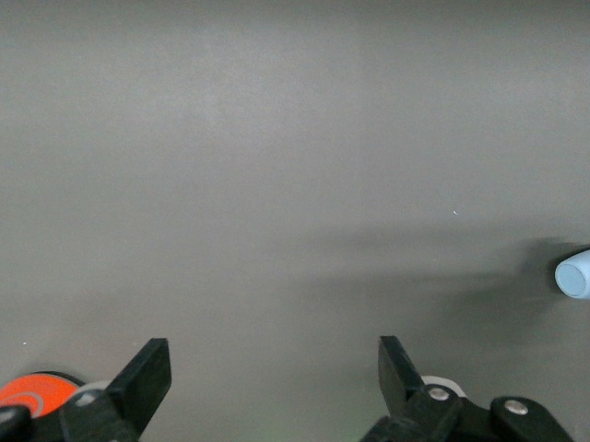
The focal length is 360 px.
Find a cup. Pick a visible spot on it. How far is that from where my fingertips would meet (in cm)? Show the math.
Where the fingertips would meet: pixel (275, 359), depth ≈ 16.4 cm
Cup: pixel (573, 274), depth ≈ 49.7 cm
Forward = object depth - fingertip depth = 49.7 - 16.4 = 33.3 cm
Right of the fingertips ≈ 39.8 cm
Down from the fingertips ≈ 0.8 cm
Straight-line distance = √(forward² + right² + down²) = √(33.3² + 39.8² + 0.8²) = 51.9 cm
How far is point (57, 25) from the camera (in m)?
0.488
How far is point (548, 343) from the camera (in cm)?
57.3
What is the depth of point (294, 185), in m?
0.528
